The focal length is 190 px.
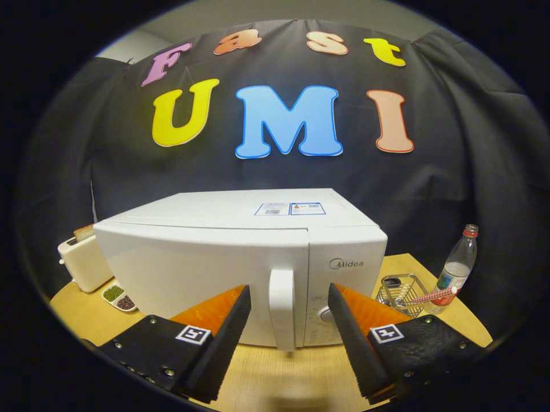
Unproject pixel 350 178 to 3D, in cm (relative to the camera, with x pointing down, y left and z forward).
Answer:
(-10.2, -24.1, 56.1)

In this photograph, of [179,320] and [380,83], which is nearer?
[179,320]

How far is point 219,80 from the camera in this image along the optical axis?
1.776 feet

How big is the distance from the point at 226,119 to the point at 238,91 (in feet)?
0.44

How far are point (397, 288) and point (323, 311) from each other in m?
0.21

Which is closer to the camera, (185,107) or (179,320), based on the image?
(179,320)

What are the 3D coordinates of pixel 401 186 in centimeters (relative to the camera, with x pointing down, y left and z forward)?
(-7.9, -41.8, 52.2)

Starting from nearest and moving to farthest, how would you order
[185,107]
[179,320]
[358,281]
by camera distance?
[179,320]
[358,281]
[185,107]

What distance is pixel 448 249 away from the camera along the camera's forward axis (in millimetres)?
478

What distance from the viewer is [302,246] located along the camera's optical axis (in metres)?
0.14

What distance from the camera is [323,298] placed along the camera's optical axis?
0.486ft

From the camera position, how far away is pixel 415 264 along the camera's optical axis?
0.39 m

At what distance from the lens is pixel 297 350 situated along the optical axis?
193 millimetres

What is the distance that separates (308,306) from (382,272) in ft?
1.12

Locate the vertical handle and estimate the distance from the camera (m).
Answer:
[283, 309], 0.125 m

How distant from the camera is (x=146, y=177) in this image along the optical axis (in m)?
0.62

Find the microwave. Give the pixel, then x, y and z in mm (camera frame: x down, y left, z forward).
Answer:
(242,257), at (48, 28, 147)

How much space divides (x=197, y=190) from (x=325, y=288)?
0.59 m

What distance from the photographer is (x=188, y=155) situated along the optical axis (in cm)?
60.2
